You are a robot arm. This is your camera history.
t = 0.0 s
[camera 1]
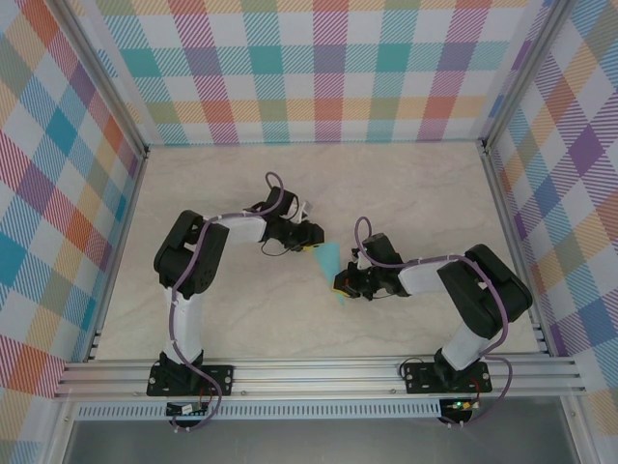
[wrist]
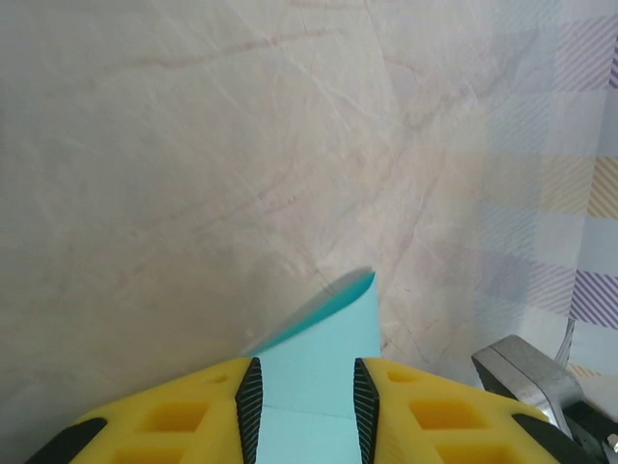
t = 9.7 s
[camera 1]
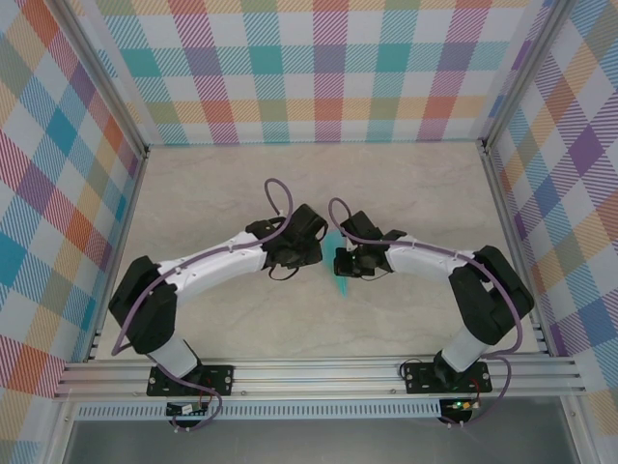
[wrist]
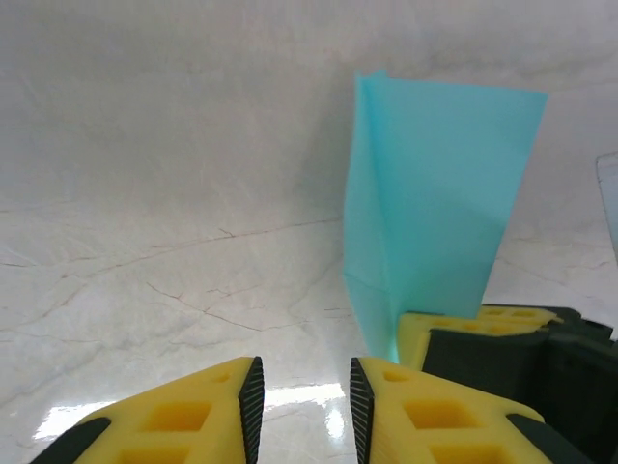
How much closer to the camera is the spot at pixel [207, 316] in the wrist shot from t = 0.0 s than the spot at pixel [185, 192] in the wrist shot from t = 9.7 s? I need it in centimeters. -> 9.7 cm
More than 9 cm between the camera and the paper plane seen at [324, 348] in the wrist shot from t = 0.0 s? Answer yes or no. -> yes
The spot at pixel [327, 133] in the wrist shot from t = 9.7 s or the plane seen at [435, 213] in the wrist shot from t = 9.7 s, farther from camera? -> the spot at pixel [327, 133] in the wrist shot from t = 9.7 s
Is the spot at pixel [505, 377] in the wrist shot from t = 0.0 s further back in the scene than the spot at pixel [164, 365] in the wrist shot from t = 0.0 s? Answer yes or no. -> yes
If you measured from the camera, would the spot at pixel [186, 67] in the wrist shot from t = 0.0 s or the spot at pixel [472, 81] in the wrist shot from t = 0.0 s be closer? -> the spot at pixel [186, 67] in the wrist shot from t = 0.0 s
